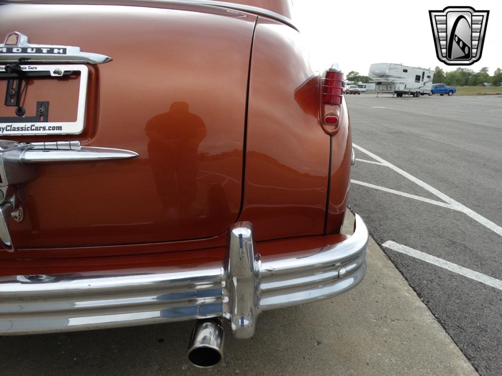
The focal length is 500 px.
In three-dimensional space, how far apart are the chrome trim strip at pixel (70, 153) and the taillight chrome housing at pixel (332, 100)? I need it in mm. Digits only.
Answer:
628
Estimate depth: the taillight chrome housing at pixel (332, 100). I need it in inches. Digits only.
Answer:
48.5
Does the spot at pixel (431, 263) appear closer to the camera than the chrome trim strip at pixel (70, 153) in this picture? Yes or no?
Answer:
no
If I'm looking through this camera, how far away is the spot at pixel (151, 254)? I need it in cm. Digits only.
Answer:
118.7
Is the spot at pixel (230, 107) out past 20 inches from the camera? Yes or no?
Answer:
yes
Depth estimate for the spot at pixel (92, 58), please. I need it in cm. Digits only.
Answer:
112.6
